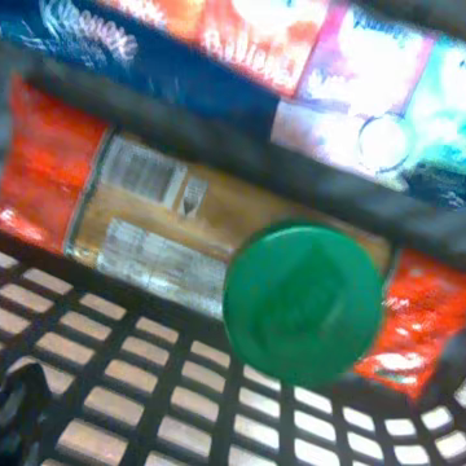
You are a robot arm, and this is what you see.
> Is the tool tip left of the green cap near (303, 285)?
yes
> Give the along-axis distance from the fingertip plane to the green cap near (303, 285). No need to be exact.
7 cm
